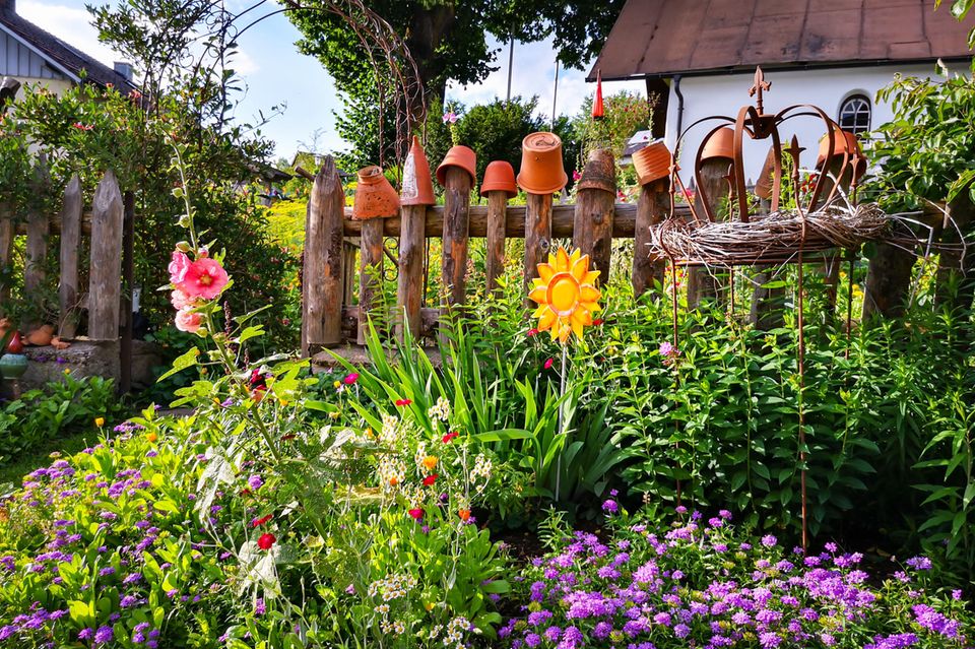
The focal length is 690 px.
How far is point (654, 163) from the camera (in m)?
3.391
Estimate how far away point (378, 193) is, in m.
3.953
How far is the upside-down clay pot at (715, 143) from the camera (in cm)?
314.8
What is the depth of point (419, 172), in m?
3.873
